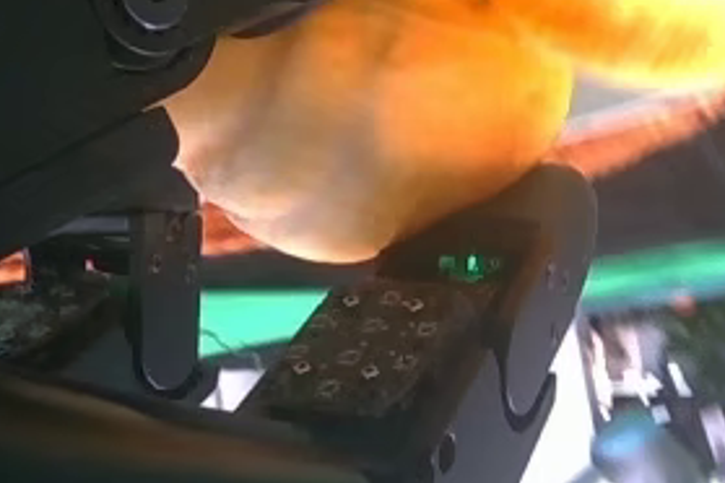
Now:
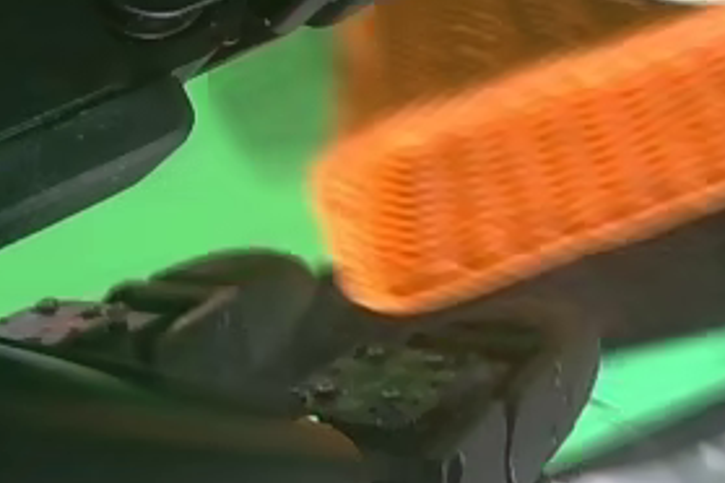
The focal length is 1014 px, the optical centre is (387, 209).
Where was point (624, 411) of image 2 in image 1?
[238, 330]
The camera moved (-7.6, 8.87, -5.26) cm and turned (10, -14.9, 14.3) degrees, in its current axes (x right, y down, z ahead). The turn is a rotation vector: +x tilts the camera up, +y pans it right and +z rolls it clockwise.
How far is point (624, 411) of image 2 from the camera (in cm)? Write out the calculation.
Same point in image 1: (238, 330)
Lens distortion: small
With the camera's turn undone = (238, 330) rotated by (-10, 14.9, -14.3) degrees = (559, 516)
Disparity in y = 516 - 411 = 105 px
Pixels from centre = 516 - 209 = 307 px
Depth = (focal length * move down - pixels from centre * move ahead) / disparity = (1014 * 8.87 - 307 * (-5.26)) / 105 = (8994.18 - (-1614.82)) / 105 = 10609 / 105 = 101.0 cm
